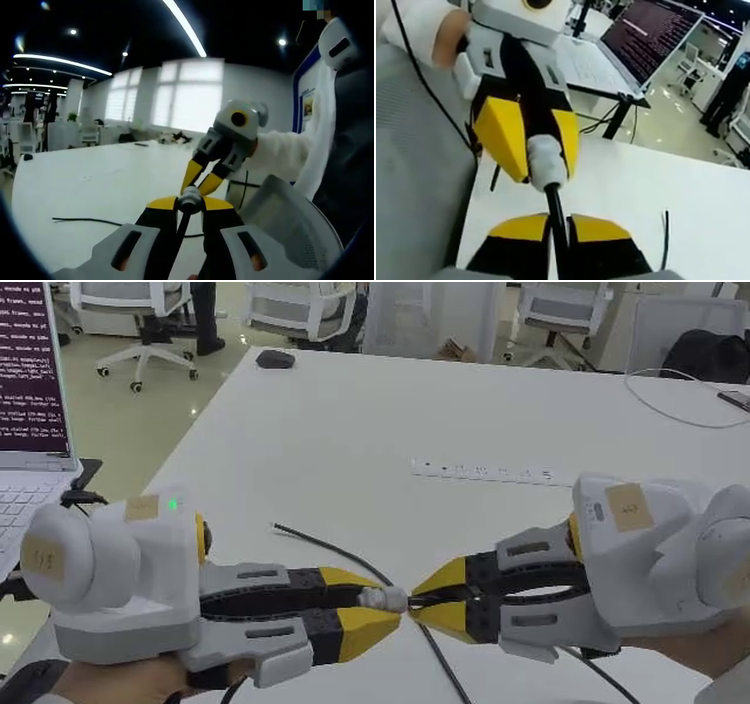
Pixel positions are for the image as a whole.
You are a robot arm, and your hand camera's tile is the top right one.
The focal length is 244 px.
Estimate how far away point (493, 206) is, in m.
0.351
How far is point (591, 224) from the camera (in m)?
0.096
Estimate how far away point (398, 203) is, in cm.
20.8
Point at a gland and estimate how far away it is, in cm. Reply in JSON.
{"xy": [546, 162], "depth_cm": 12.3}
